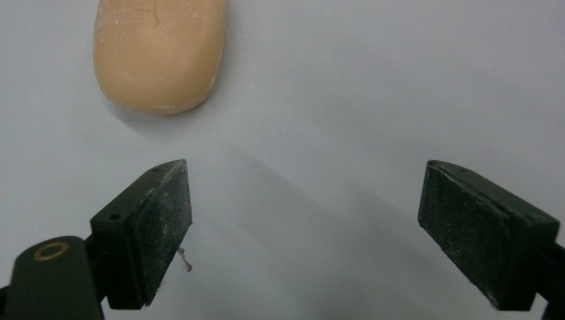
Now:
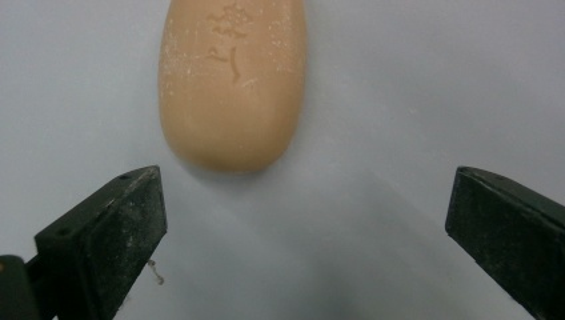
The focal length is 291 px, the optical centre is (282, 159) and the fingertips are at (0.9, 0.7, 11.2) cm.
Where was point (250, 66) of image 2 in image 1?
[169, 13]
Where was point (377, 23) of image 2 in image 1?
out of view
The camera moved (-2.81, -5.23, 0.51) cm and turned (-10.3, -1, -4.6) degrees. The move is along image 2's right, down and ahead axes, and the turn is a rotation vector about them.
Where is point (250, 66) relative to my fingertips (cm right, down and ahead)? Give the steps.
Match in image 1: (169, 13)
Lens distortion: small
With the camera's turn undone = (169, 13) rotated by (10.3, 1, 4.6) degrees = (177, -68)
Disparity in y = -68 - 66 = -134 px
Pixels from centre = -68 - 159 = -227 px
Depth = (focal length * move down - pixels from centre * move ahead) / disparity = (291 * (-5.23) - (-227) * 0.51) / (-134) = (-1521.93 - (-115.77)) / (-134) = -1406.16 / (-134) = 10.5 cm
Right of the camera = (x - centre x) * depth / focal length = (250 - 282) * 10.5 / 291 = -1.2 cm
Down from the camera = (y - centre y) * depth / focal length = (66 - 159) * 10.5 / 291 = -3.4 cm
From the fingertips = (right, down, depth) - fingertips = (-1.2, -3.4, 10.5) - (0.9, 0.7, 11.2) = (-2.1, -4.1, -0.7) cm
Between the fingers? no
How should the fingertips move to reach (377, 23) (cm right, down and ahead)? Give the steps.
Match in image 1: out of view, so can't triangulate
Depth by eye ≈ 13.1 cm
Right of the camera = (x - centre x) * depth / focal length = (377 - 282) * 13.1 / 291 = 4.3 cm
Down from the camera = (y - centre y) * depth / focal length = (23 - 159) * 13.1 / 291 = -6.1 cm
From the fingertips = (right, down, depth) - fingertips = (4.3, -6.1, 13.1) - (0.9, 0.7, 11.2) = (3.4, -6.8, 1.9) cm
Between the fingers? no
